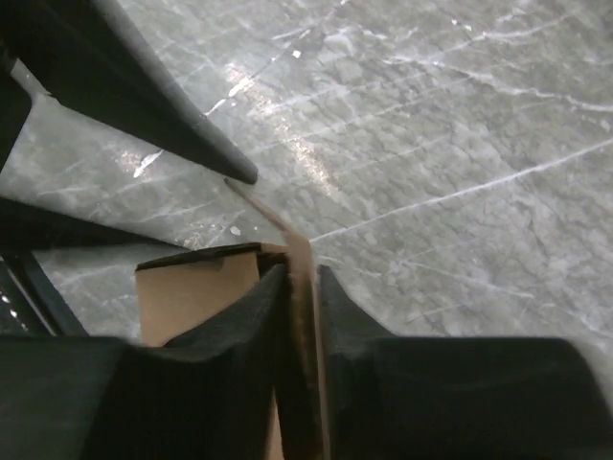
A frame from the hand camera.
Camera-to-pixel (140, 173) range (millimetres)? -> 286 mm
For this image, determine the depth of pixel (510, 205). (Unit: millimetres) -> 266 mm
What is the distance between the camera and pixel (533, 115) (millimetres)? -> 271 mm
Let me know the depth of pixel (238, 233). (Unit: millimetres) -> 277 mm
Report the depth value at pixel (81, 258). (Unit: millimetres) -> 283 mm
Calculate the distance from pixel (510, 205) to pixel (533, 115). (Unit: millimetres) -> 69 mm
